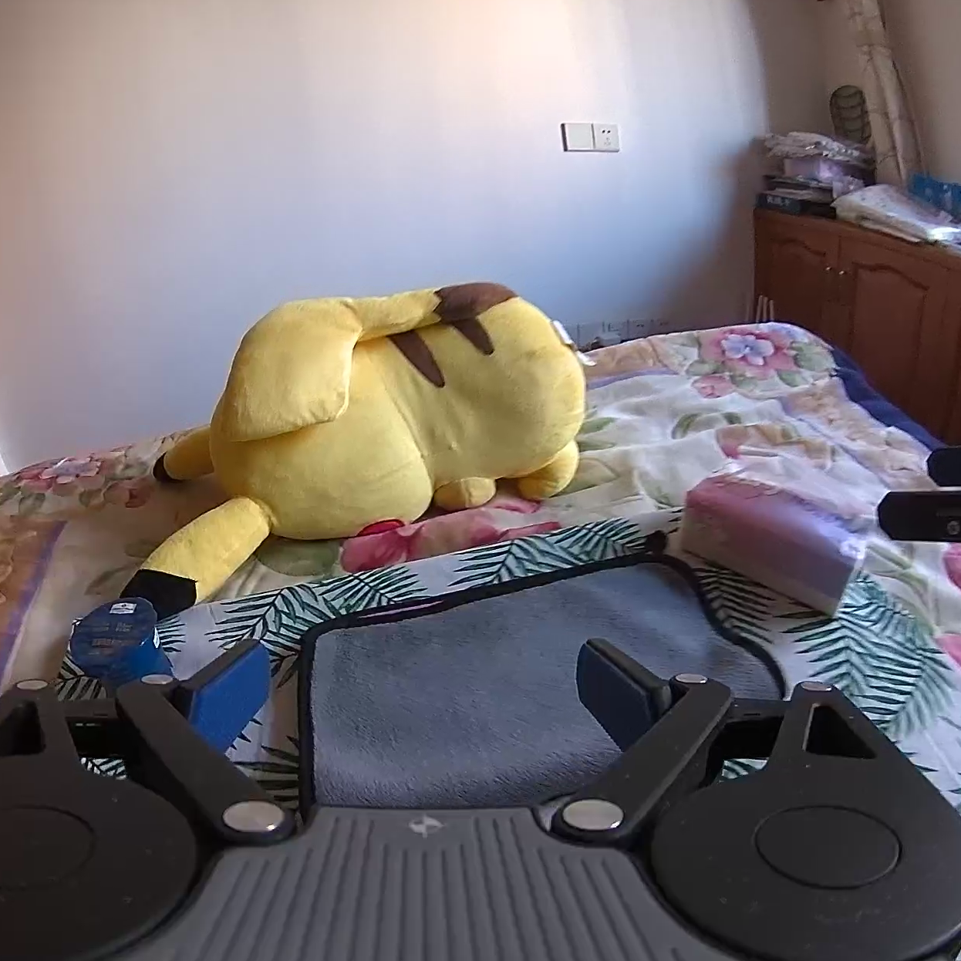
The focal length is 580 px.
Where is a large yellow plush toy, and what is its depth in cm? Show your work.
Pixel: (355, 413)
Edges: (296, 302), (366, 526)
Apparent span = sqrt((366 - 296)^2 + (526 - 302)^2) = 235 px
Real span ≈ 22.1 cm
Depth = focal length * real span / apparent span = 580 * 22.1 / 235 = 54.5 cm
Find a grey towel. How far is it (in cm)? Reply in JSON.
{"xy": [458, 706], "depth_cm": 33.5}
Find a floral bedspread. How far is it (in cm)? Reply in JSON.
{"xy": [681, 406], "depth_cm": 72.0}
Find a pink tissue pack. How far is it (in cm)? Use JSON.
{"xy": [758, 528], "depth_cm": 38.3}
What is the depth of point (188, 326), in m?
1.38
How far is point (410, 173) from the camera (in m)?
1.27
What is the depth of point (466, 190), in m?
1.32
